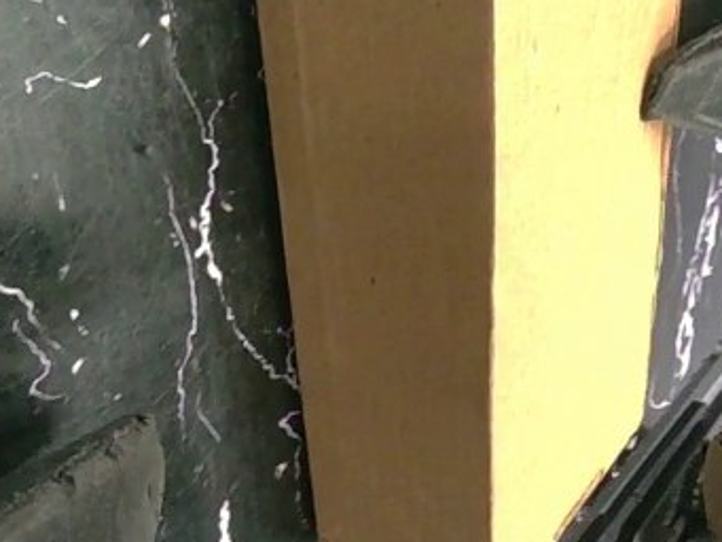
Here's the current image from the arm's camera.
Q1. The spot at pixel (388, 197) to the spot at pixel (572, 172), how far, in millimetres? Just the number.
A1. 40

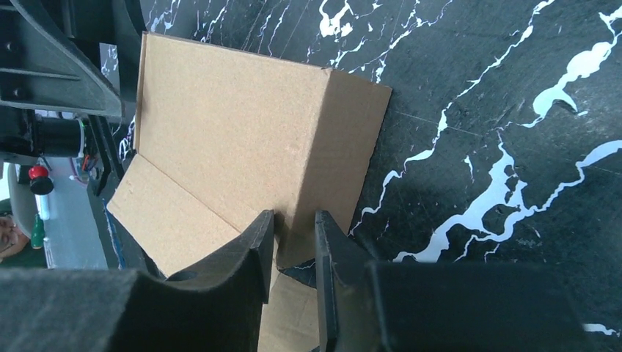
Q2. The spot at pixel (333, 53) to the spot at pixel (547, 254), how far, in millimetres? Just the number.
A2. 142

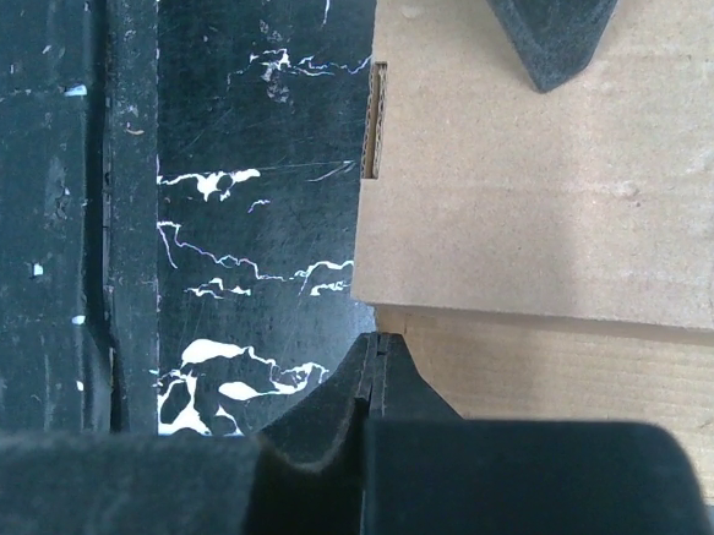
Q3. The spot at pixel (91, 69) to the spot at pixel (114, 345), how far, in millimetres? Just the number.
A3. 117

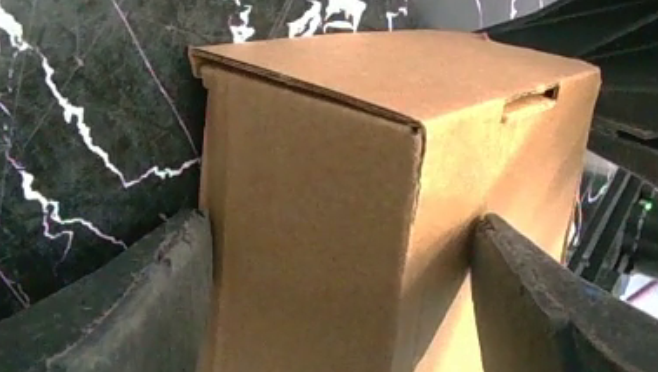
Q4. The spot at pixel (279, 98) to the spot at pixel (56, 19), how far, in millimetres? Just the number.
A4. 37

